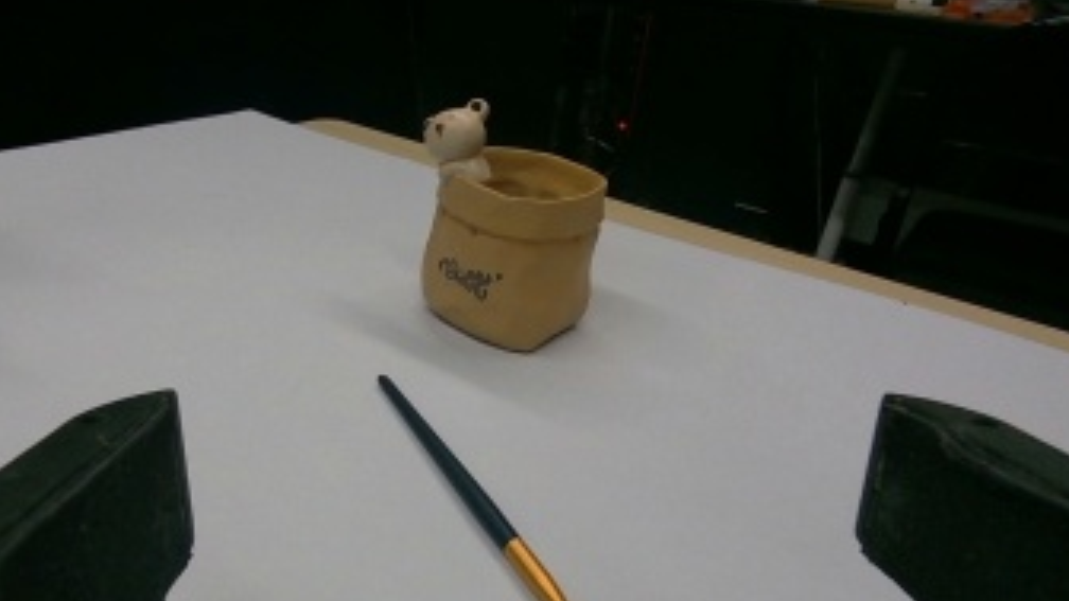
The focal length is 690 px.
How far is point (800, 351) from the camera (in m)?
0.348
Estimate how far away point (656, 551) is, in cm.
23.3
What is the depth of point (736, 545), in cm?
23.7
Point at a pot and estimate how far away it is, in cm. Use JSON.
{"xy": [507, 246], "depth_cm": 30.4}
